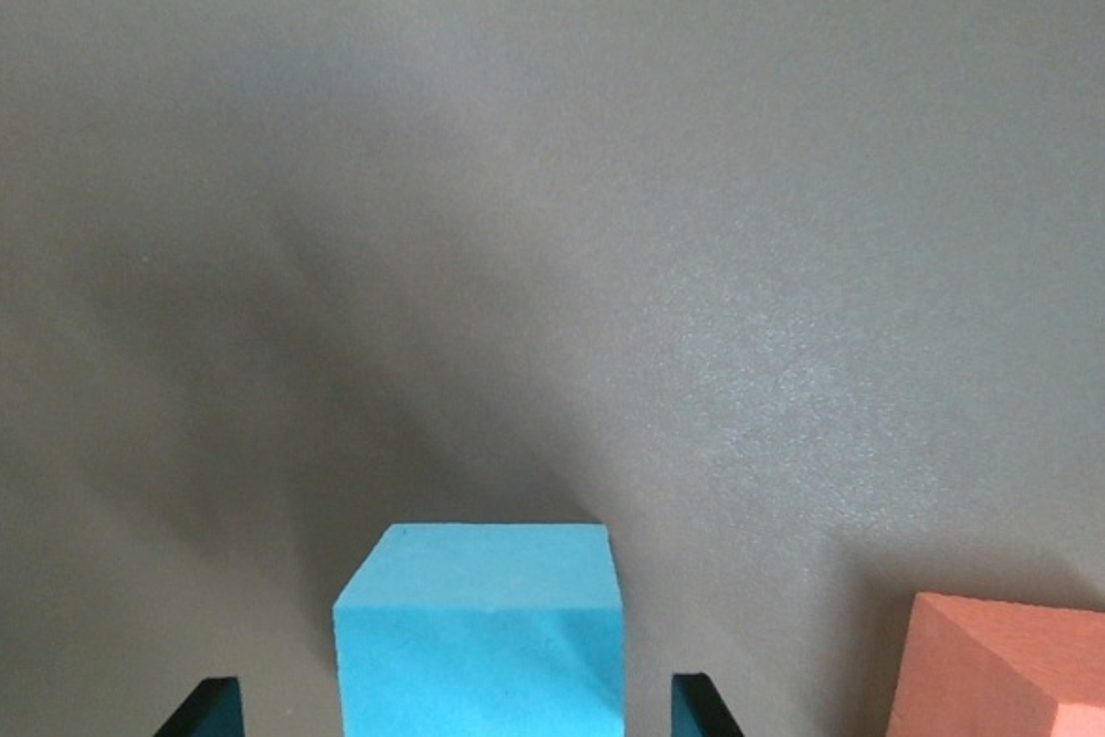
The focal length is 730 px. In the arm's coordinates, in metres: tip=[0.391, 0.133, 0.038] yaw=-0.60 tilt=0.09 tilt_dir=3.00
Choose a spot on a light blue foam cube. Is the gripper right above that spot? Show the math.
Light blue foam cube: at (483, 688)
Going straight down, the gripper lands at: (457, 685)
Offset right in the picture ≈ 0.007 m
Offset up in the picture ≈ 0.007 m
Picture right, in the arm's axes = (cos(yaw), sin(yaw)) = (cos(-0.60), sin(-0.60)) = (0.825, -0.565)
Picture up, in the arm's axes = (-sin(yaw), cos(yaw)) = (0.565, 0.825)
Move = offset right * picture right + offset up * picture up = 0.007 * (0.825, -0.565) + 0.007 * (0.565, 0.825) = (0.010, 0.002) m
Goal = tip + move = (0.391, 0.133) + (0.010, 0.002) = (0.401, 0.135) m
Distance to move = sqrt(0.010^2 + 0.002^2) = 0.010 m
Lined up (within 0.02 m)? 0.010 < 0.02, so yes
